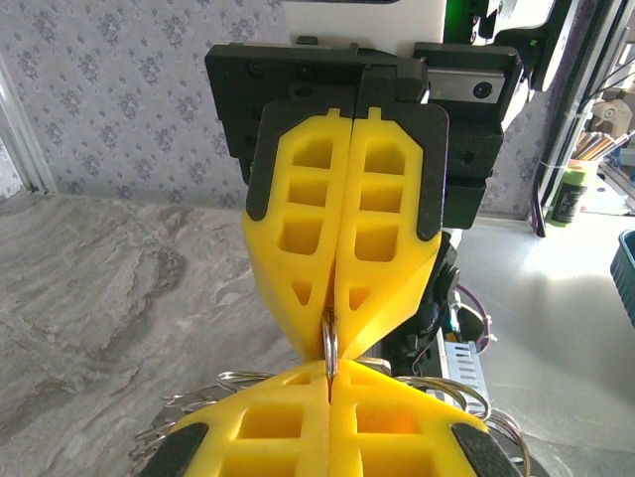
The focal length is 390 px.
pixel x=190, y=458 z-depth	2.2 inches
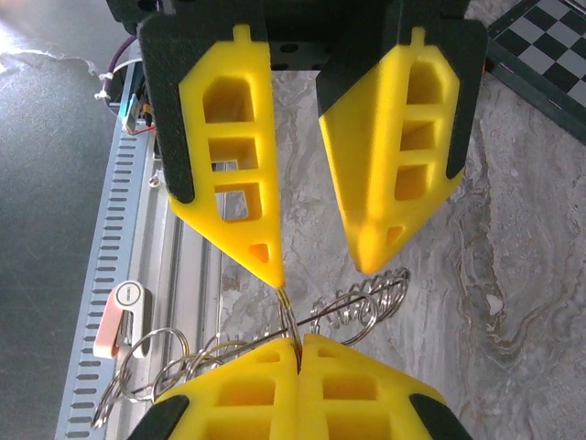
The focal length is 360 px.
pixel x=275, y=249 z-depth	3.7 inches
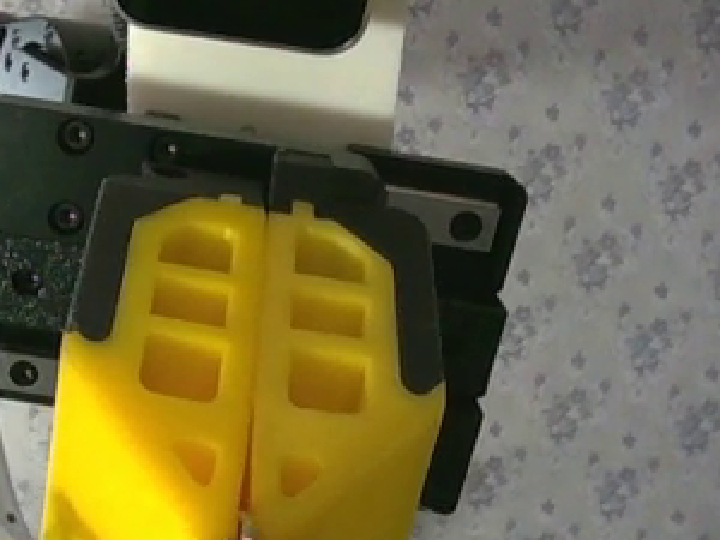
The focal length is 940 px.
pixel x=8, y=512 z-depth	17.0 inches
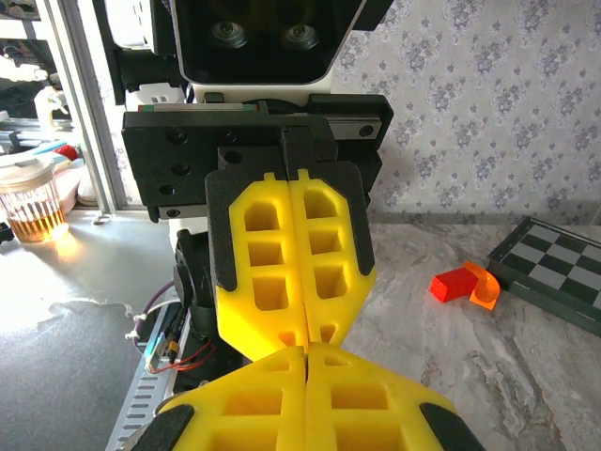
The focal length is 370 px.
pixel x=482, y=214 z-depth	30.3 inches
